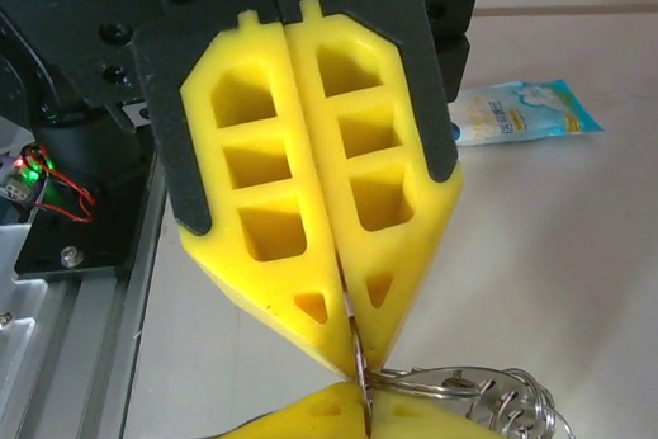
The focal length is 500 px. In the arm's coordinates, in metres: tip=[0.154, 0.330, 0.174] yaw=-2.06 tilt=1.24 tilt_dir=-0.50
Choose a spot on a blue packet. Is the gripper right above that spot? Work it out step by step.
Blue packet: pixel (517, 111)
Spot straight below the gripper: (368, 409)
Gap right in the picture: about 0.136 m
Gap up in the picture: about 0.335 m
Picture right, in the arm's axes = (cos(yaw), sin(yaw)) = (cos(-2.06), sin(-2.06)) = (-0.470, -0.883)
Picture up, in the arm's axes = (-sin(yaw), cos(yaw)) = (0.883, -0.470)
Move = gap right * picture right + gap up * picture up = 0.136 * (-0.470, -0.883) + 0.335 * (0.883, -0.470) = (0.232, -0.278) m
Goal = tip + move = (0.154, 0.330) + (0.232, -0.278) = (0.386, 0.052) m
Distance to move = sqrt(0.232^2 + (-0.278)^2) = 0.362 m
Lined up (within 0.02 m)? 0.362 >= 0.02, so no
